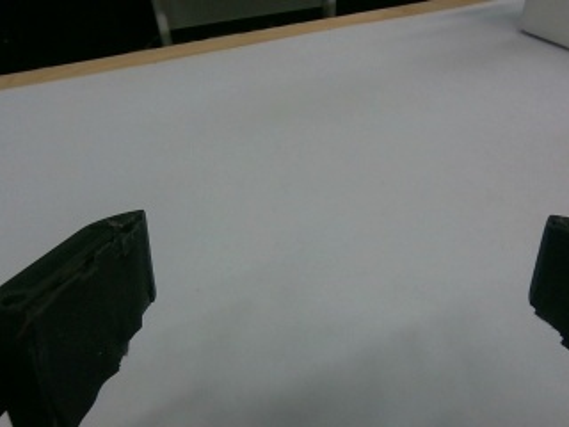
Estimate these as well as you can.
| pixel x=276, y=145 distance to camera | 27.4 cm |
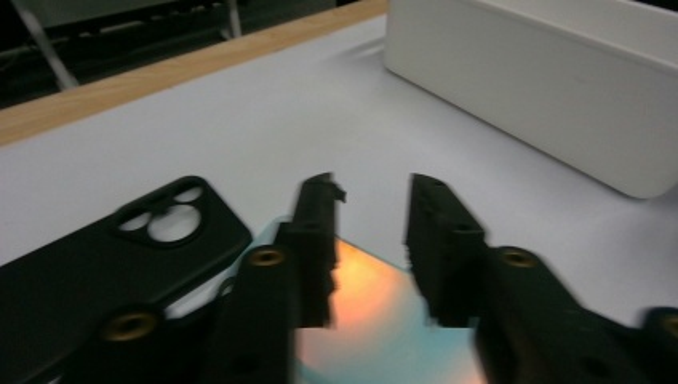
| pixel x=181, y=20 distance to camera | 190.5 cm |
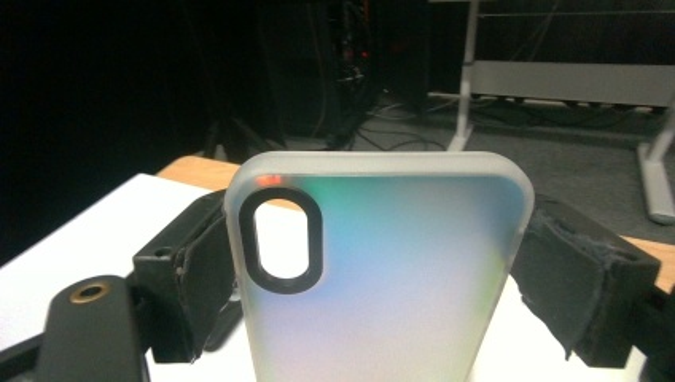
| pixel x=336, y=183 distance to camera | 7.3 cm |
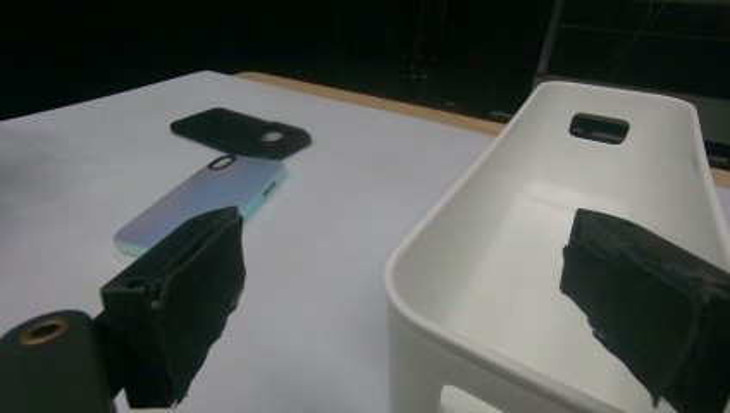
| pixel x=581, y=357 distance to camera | 19.7 cm |
